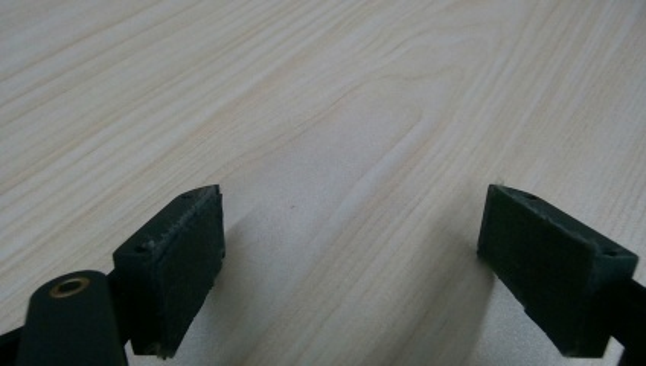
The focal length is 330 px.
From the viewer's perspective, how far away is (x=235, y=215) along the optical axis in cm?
10.8

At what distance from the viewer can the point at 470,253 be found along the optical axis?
0.102 meters

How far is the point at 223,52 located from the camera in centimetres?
14.5

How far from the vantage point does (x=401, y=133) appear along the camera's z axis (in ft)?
0.406

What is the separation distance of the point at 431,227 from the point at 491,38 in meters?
0.099

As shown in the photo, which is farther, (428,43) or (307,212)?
(428,43)

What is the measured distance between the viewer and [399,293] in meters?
0.097

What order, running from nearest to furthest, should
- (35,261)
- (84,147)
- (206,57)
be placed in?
(35,261) < (84,147) < (206,57)

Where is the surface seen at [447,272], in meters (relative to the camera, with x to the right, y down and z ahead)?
(0.037, 0.027, 0.100)

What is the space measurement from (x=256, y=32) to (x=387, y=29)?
0.197ft

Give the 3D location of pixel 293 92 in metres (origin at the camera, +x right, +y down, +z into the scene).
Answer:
(-0.012, -0.037, 0.134)

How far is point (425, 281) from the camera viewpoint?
98 mm

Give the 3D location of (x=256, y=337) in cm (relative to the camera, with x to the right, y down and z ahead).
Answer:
(-1.8, 4.3, 9.1)

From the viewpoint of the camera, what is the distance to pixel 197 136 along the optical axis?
124 mm

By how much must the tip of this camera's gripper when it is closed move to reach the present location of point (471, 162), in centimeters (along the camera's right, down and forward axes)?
(4.3, -1.5, 0.4)

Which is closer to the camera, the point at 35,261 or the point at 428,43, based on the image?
the point at 35,261

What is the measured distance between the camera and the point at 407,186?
11.3cm

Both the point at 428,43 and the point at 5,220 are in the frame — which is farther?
the point at 428,43

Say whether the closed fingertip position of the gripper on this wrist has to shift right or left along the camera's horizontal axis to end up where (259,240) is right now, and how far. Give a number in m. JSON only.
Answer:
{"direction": "left", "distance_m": 0.030}

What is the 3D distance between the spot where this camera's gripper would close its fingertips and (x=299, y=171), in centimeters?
2.1

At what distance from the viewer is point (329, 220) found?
4.24 inches

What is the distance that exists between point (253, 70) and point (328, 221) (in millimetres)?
75

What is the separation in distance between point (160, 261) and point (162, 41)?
125mm

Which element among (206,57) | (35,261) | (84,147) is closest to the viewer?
(35,261)

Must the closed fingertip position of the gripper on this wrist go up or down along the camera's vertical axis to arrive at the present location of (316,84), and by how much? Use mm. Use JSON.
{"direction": "up", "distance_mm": 48}

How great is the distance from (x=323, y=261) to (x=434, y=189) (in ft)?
0.148

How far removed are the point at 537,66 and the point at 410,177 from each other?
82mm
